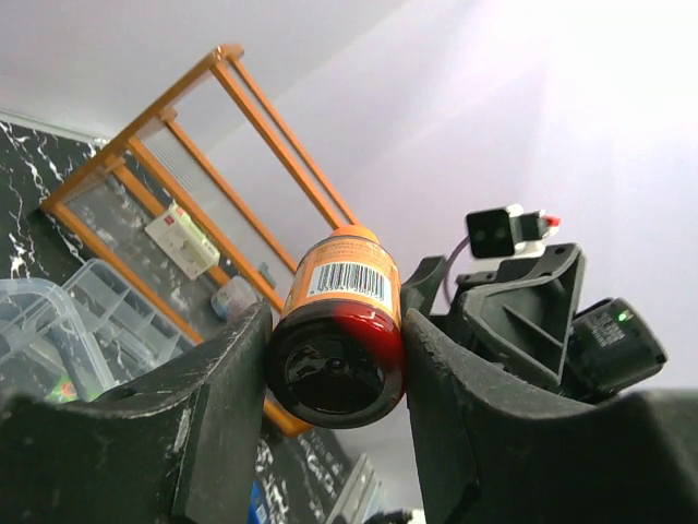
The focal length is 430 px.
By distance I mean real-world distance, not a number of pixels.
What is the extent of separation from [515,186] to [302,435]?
79.9 centimetres

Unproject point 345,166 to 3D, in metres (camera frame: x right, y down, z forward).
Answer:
(0.008, -0.202, 0.878)

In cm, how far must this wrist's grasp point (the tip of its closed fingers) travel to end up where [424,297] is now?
18.6

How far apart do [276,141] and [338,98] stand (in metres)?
0.45

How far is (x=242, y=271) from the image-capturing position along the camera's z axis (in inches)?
21.68

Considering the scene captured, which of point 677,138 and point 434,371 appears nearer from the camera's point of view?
point 434,371

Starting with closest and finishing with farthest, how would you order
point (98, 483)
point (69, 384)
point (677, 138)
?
point (98, 483) < point (69, 384) < point (677, 138)

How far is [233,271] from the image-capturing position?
32.39 inches

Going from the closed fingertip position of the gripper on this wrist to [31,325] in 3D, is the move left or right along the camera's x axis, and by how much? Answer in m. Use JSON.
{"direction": "left", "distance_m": 0.246}

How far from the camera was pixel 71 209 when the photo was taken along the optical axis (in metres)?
0.55

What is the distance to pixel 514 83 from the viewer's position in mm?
785

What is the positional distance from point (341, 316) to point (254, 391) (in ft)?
0.15

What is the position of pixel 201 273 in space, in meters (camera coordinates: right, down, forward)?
(-0.230, 0.014, 0.704)

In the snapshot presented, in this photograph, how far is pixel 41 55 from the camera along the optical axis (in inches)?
21.00

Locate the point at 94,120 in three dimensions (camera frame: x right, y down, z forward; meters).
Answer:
(-0.398, -0.232, 0.681)

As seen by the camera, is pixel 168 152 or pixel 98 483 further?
pixel 168 152

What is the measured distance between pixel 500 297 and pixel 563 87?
0.70 metres

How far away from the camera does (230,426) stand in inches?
1.64

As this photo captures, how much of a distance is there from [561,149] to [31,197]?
829 mm

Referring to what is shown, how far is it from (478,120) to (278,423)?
847mm

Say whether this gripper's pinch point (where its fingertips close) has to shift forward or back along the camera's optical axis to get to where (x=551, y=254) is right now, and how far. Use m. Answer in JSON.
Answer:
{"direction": "forward", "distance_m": 0.137}

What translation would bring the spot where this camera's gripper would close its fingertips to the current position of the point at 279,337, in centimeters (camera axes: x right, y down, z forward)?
(-1.5, 0.1, -3.0)

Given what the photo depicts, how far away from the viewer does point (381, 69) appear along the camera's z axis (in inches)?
33.45

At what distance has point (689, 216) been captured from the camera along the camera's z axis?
2.349ft

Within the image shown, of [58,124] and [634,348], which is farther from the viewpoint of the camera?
[58,124]

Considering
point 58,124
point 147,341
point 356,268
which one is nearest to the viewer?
point 356,268

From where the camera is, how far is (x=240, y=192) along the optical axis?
94.9 cm
